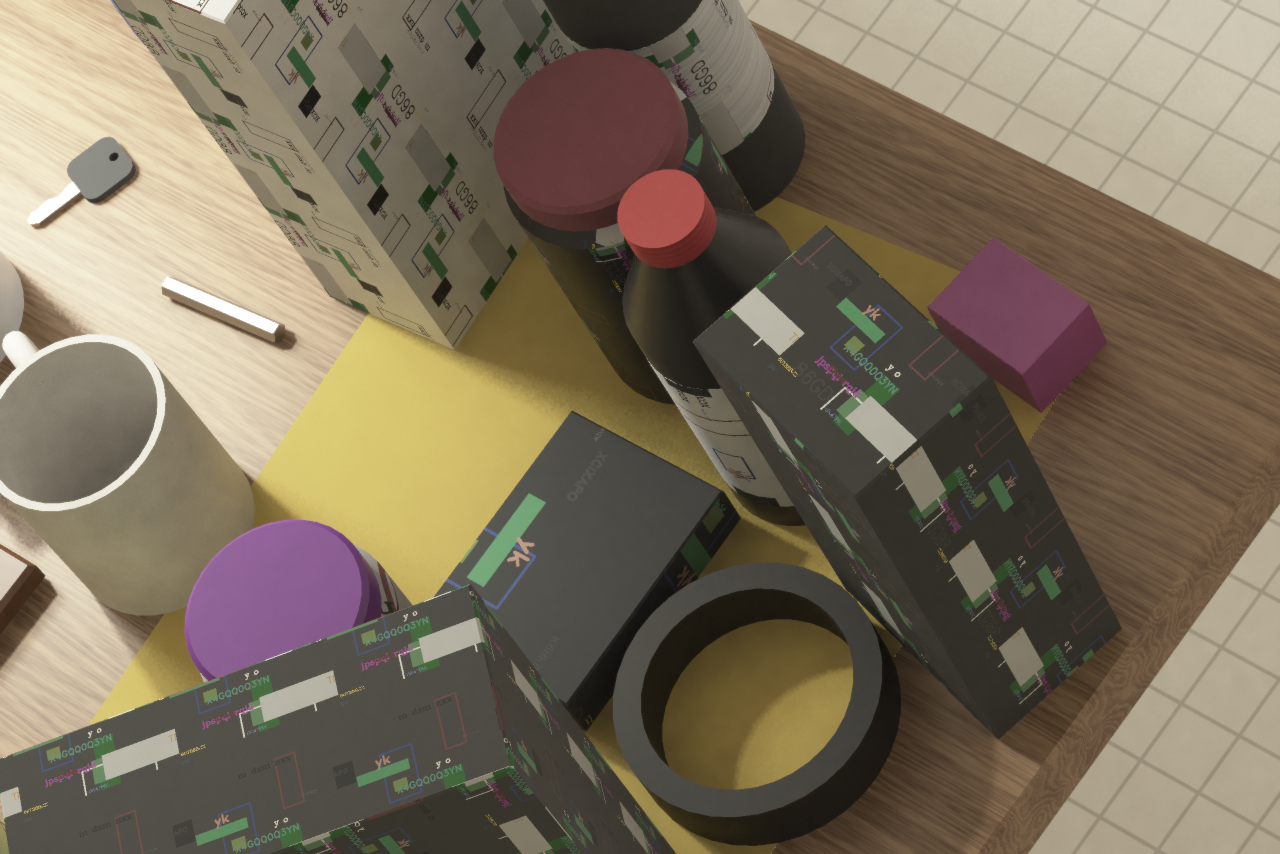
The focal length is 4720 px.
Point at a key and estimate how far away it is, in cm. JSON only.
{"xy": [90, 178], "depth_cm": 183.8}
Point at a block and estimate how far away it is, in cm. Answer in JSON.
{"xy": [1018, 324], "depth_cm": 164.1}
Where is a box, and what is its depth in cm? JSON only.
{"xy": [911, 479], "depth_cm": 146.4}
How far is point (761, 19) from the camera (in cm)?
292.7
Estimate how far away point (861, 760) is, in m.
1.59
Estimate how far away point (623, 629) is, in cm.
164.0
